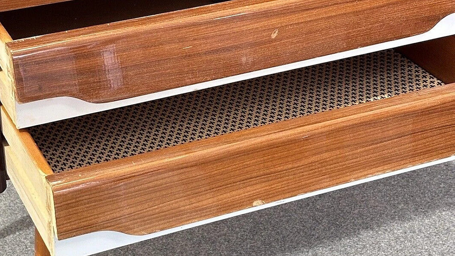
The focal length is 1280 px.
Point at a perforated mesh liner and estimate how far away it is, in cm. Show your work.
Pixel: (227, 108)
Edges: (43, 149), (429, 74)
Span in pixels = √((429 − 43)² + (149 − 74)²) = 393 px
True span ≈ 55.6 cm
Depth = focal length × true span / span in pixels = 1280 × 55.6 / 393 = 181.1 cm
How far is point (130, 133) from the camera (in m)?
1.76
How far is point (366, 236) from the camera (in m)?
2.04
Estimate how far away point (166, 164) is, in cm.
155.1
